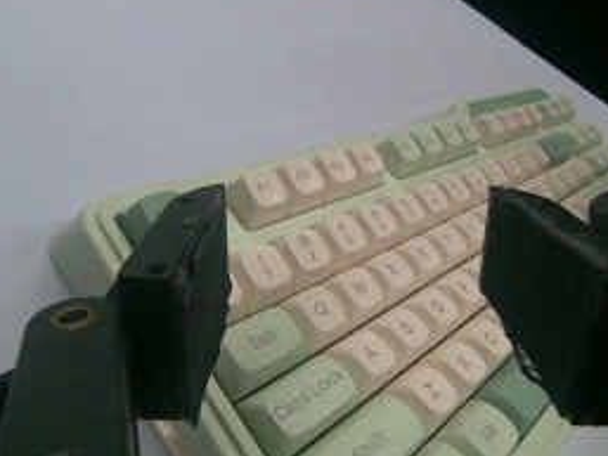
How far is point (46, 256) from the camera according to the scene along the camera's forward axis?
0.17 m

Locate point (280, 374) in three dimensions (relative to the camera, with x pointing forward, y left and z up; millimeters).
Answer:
(140, 6, -40)

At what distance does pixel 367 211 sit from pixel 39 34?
0.19 meters

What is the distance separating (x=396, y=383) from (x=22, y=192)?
14.5 cm

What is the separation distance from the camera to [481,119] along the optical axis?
28.4 cm

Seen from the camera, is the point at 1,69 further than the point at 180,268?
Yes

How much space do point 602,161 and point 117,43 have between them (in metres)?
0.30

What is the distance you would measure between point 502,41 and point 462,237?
43.4 cm

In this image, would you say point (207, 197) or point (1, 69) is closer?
point (207, 197)

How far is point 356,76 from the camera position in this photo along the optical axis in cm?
35.6

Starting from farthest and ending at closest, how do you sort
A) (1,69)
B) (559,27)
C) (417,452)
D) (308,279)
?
(559,27)
(1,69)
(308,279)
(417,452)

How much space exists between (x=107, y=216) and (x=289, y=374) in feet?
0.23

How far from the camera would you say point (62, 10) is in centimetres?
27.7

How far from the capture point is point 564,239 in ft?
0.26

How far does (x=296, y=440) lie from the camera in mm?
126

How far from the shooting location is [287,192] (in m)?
0.18

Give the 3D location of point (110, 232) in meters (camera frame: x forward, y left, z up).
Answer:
(0.149, 0.056, -0.001)

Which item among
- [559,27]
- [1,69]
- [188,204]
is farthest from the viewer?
[559,27]

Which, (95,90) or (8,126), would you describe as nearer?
(8,126)

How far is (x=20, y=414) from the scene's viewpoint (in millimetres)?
53

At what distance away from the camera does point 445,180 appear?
0.23 m

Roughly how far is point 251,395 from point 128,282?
0.243ft

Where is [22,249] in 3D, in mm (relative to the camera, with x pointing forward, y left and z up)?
(168, 92, -7)
